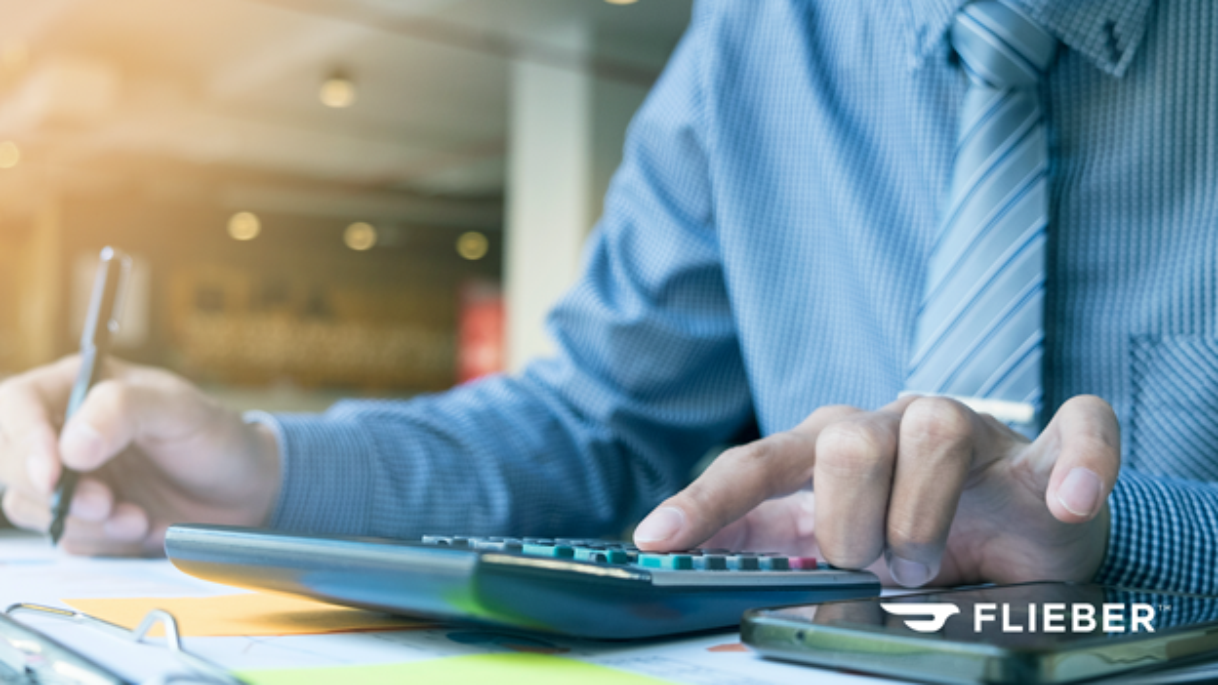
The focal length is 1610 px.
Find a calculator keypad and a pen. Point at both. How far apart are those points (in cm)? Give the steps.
Calculator keypad: pixel (631, 555), depth: about 40.1 cm
Pen: pixel (90, 365), depth: about 63.0 cm
Gap in the image plane: about 21.3 cm
Depth gap = 63.0 - 40.1 = 22.9 cm
Straight-line distance = sqrt(gap in the image plane^2 + depth gap^2) = sqrt(21.3^2 + 22.9^2) = 31.3 cm
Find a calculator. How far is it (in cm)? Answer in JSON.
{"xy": [518, 578], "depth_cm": 35.7}
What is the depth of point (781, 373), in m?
0.744
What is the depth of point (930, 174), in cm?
68.5
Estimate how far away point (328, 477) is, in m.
0.686
